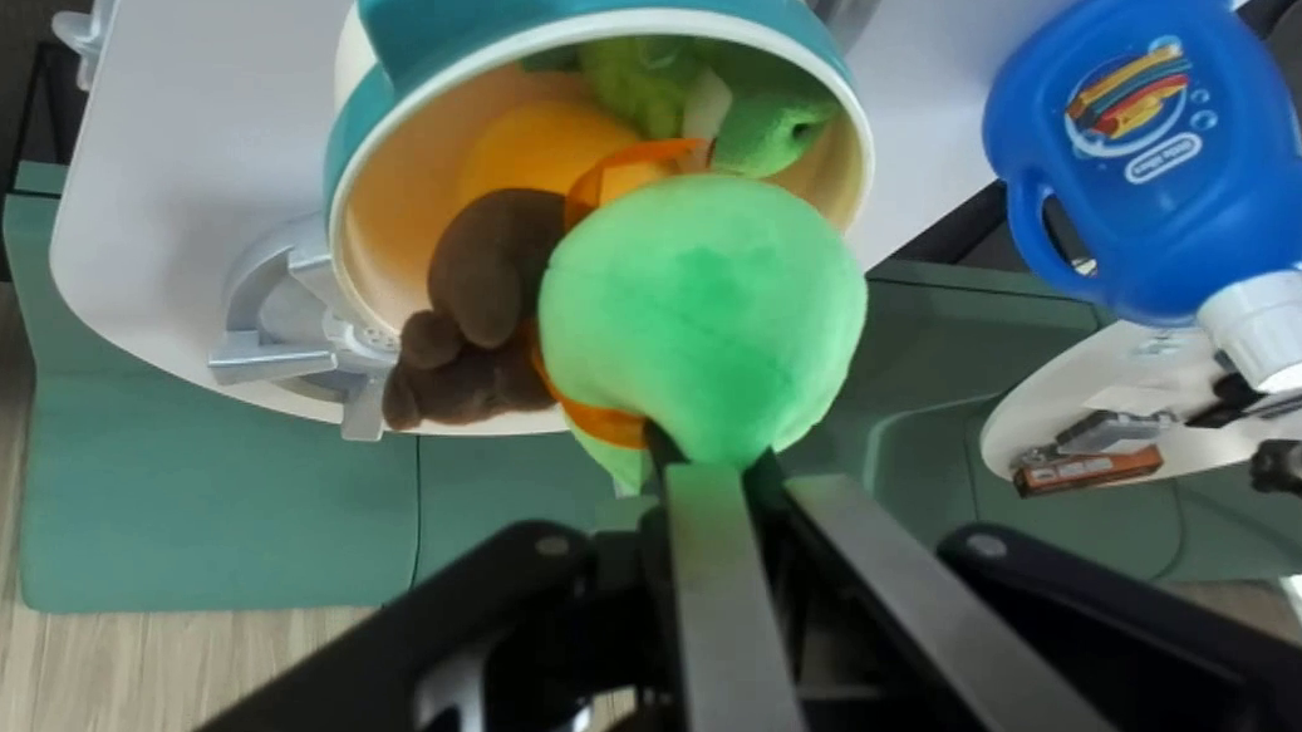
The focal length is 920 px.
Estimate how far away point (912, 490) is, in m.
2.294
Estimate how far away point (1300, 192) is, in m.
0.230
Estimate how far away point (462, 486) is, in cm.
208.2
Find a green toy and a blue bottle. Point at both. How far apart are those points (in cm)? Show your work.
Green toy: at (711, 89), depth ≈ 20.0 cm
Blue bottle: at (1140, 127), depth ≈ 25.0 cm
Offset across the image ≈ 12.6 cm
Depth offset = 25.0 − 20.0 = 5.0 cm
Total distance = √(offset across the image² + depth offset²) = √(12.6² + 5.0²) = 13.6 cm
